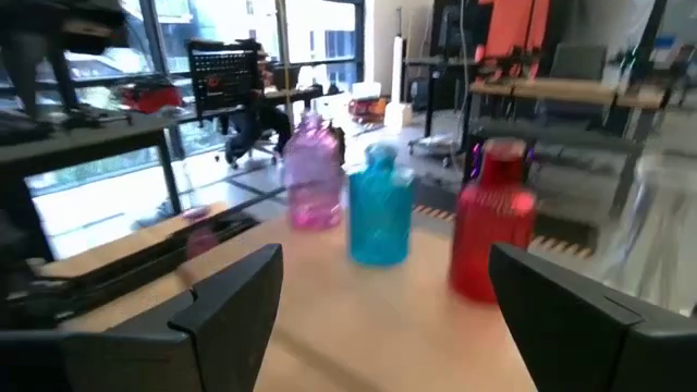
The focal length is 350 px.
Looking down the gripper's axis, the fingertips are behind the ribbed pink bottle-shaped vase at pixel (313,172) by two hundred seventy-one millimetres.
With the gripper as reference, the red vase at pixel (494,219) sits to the right.
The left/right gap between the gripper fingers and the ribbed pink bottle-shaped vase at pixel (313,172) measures fifty-seven millimetres to the left.
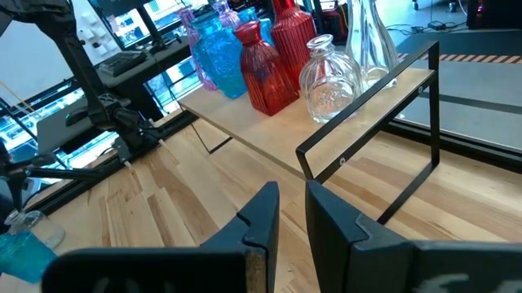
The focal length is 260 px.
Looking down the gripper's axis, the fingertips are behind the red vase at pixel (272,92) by two hundred forty-six millimetres.
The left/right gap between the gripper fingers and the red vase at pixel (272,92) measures two millimetres to the left.
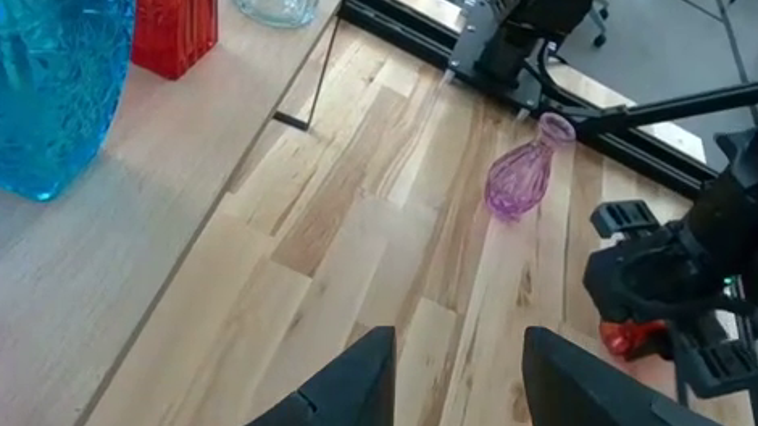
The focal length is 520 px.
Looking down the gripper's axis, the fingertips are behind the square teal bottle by seventy-three millimetres.
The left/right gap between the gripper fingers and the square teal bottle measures one hundred thirty-two millimetres to the left.
